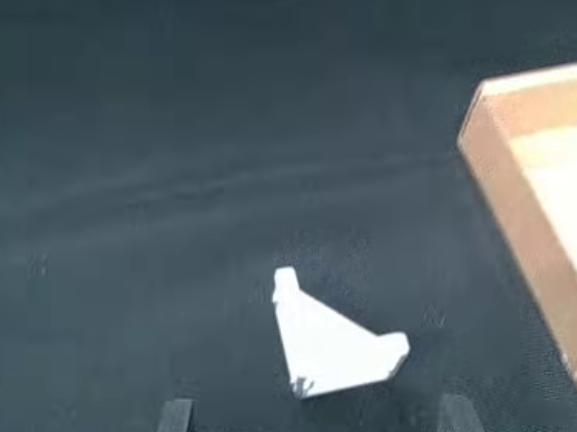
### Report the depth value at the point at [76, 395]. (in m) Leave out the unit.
0.233

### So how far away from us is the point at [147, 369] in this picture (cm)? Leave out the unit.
23.9

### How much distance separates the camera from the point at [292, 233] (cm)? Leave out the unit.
27.1

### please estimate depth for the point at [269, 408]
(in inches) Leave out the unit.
9.2

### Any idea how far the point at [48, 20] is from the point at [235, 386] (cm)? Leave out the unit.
22.8

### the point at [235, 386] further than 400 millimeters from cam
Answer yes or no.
No.

